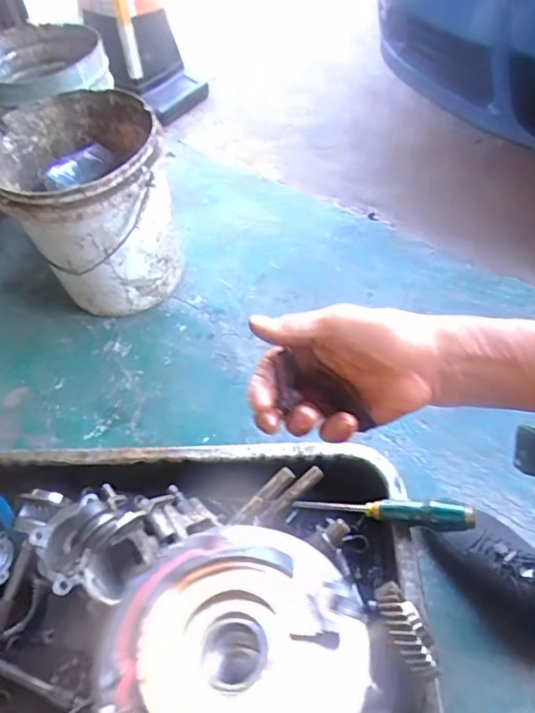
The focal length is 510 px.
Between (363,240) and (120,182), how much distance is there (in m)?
0.521

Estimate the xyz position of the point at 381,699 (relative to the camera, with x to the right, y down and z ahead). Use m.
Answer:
(0.133, 0.401, 0.618)

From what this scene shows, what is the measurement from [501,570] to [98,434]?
61.0cm

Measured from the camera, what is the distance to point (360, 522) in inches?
28.44

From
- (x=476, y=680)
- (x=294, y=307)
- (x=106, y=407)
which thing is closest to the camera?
(x=476, y=680)

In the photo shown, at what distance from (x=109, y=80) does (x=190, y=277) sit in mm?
414

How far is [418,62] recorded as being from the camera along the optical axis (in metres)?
1.210

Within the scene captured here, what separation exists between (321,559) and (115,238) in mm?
707

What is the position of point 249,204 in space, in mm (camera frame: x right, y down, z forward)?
(-40, -339, 1126)

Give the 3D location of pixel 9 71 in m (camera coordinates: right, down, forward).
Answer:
(-0.535, -0.590, 1.027)

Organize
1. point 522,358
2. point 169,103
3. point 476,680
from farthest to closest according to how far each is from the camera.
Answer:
point 169,103
point 476,680
point 522,358

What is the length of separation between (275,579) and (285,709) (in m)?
0.054

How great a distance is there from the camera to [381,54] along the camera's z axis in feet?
4.409

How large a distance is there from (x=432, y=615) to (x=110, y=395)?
0.594 meters

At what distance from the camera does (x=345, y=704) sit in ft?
0.678

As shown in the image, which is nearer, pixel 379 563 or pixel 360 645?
pixel 360 645

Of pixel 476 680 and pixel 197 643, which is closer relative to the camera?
pixel 197 643

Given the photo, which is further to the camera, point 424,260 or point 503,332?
point 424,260

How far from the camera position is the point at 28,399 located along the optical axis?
34.92 inches

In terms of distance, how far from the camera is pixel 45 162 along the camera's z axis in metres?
0.933

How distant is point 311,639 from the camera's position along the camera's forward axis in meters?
0.230

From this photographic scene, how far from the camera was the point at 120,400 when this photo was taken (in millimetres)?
881

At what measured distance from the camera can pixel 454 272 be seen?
3.234 ft
